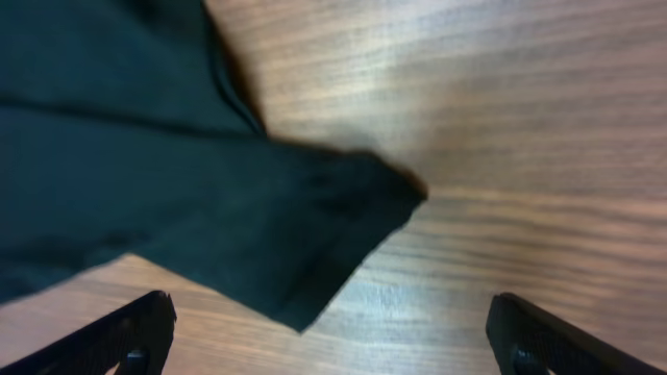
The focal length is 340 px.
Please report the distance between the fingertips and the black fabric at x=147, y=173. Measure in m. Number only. 0.142
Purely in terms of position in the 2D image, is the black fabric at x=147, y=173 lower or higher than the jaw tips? higher
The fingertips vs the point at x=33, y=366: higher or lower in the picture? higher
